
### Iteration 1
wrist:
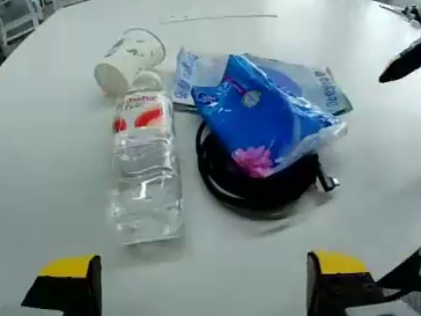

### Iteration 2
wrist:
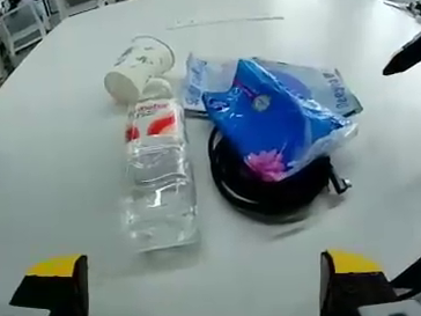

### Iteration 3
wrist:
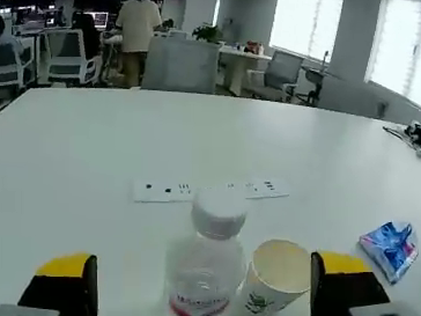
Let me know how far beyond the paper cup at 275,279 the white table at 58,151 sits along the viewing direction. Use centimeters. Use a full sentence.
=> The additional distance from the camera to the white table at 58,151, beyond the paper cup at 275,279, is 22.7 cm.
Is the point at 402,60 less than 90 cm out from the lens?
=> no
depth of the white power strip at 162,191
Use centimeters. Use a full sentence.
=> The distance between the lens and the white power strip at 162,191 is 40.2 cm.
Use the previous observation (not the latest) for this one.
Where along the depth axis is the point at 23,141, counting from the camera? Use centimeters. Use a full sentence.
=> From the lens, the point at 23,141 is about 27.2 cm away.
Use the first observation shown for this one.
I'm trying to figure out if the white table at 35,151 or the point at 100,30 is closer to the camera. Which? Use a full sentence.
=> Between the white table at 35,151 and the point at 100,30, the one that comes first in depth is the white table at 35,151.
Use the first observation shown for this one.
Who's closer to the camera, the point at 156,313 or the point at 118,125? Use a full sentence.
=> Measured from the camera, the closer of the point at 156,313 and the point at 118,125 is the point at 156,313.
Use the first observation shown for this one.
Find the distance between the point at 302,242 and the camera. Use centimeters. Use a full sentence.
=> Relative to the camera, the point at 302,242 sits at a depth of 17.0 cm.
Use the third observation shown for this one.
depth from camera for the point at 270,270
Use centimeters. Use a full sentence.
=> The photo places the point at 270,270 at a depth of 21.5 cm.
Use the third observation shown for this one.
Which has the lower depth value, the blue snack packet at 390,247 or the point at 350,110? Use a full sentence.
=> When the blue snack packet at 390,247 and the point at 350,110 are compared by distance to the camera, the closer is the blue snack packet at 390,247.
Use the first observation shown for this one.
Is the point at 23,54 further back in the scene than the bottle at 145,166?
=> yes
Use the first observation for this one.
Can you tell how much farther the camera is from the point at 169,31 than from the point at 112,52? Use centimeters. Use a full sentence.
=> Relative to the point at 112,52, the point at 169,31 is further back by 18.1 cm.
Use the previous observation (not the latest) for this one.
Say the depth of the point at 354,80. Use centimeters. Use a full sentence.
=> From the lens, the point at 354,80 is about 31.9 cm away.
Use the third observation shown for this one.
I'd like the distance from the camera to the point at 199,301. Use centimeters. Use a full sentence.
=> The distance between the lens and the point at 199,301 is 14.8 cm.
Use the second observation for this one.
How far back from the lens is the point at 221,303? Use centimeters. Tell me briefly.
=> The point at 221,303 sits 14.5 cm from the camera.
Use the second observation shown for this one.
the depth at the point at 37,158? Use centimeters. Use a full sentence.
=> Seen from the camera, the point at 37,158 lies at a depth of 24.8 cm.
